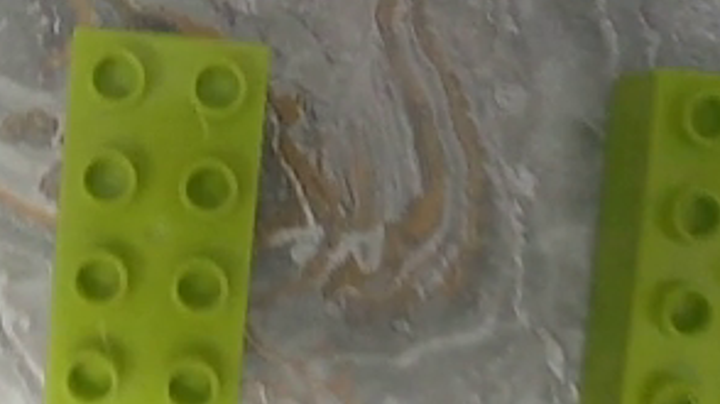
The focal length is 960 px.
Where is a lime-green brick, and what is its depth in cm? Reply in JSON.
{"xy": [157, 224], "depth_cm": 15.4}
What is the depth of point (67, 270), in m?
0.153
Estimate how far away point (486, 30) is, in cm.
17.5
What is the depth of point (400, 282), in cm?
17.7
